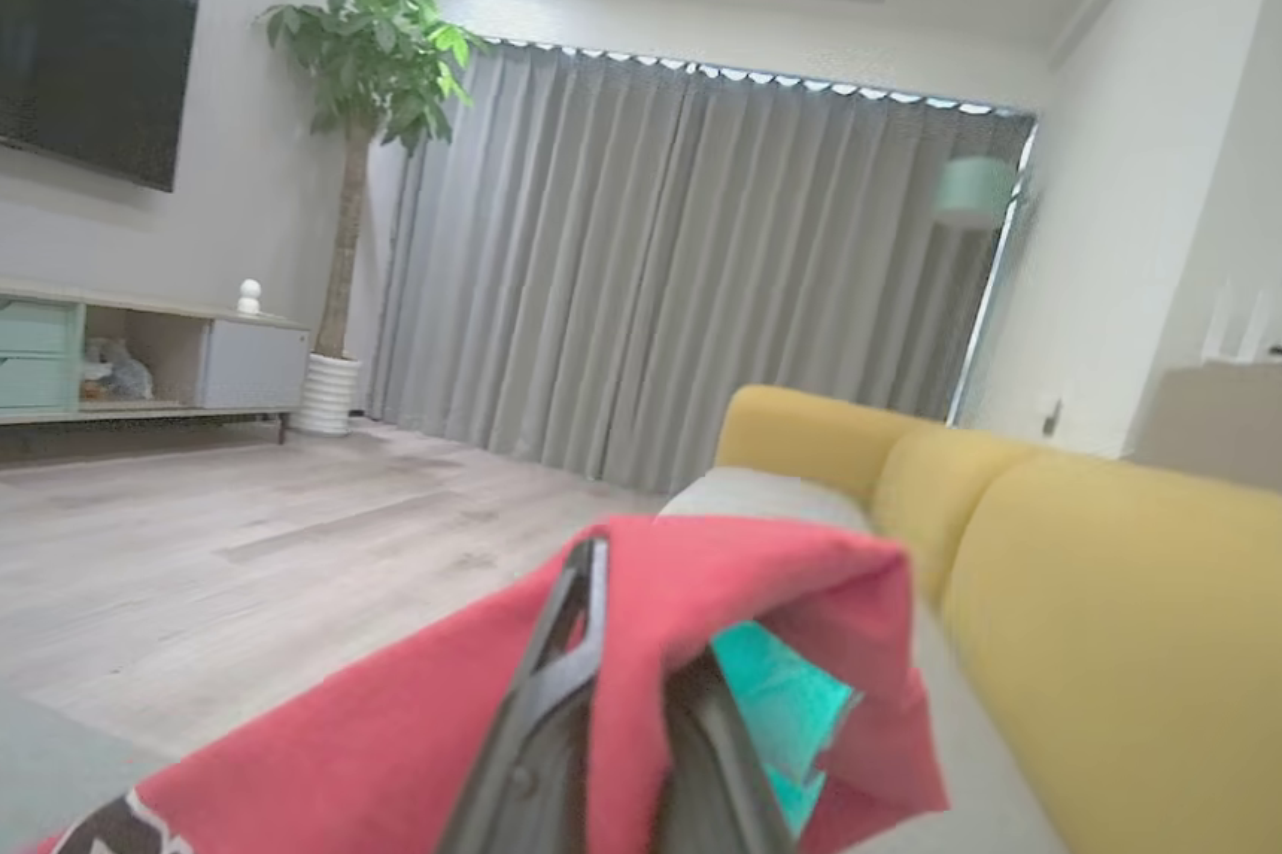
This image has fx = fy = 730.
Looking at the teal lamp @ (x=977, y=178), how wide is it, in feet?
0.9
